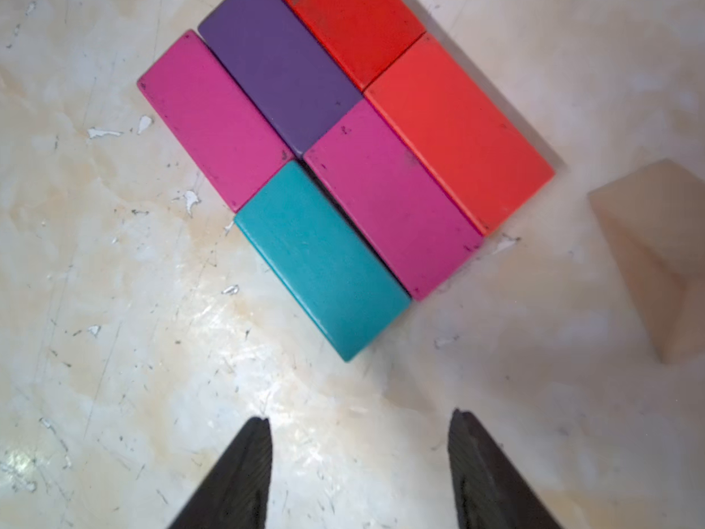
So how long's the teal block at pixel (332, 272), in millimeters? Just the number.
60
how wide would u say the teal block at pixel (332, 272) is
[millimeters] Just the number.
29
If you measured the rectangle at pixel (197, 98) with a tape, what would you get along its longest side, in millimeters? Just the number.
59
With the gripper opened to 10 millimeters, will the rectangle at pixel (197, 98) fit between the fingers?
no
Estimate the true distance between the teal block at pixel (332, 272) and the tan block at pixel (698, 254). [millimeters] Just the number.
104
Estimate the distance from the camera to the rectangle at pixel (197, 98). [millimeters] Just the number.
136
